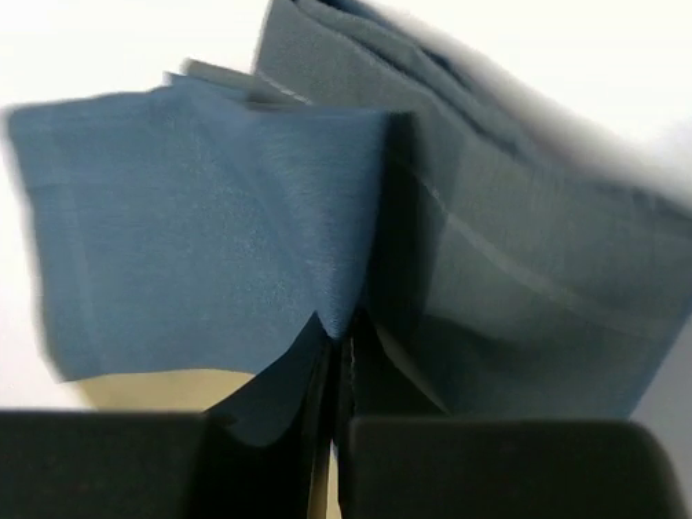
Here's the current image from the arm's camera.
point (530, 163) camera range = 4.6in
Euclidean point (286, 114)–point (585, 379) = 3.6in
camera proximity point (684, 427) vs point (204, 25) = point (684, 427)
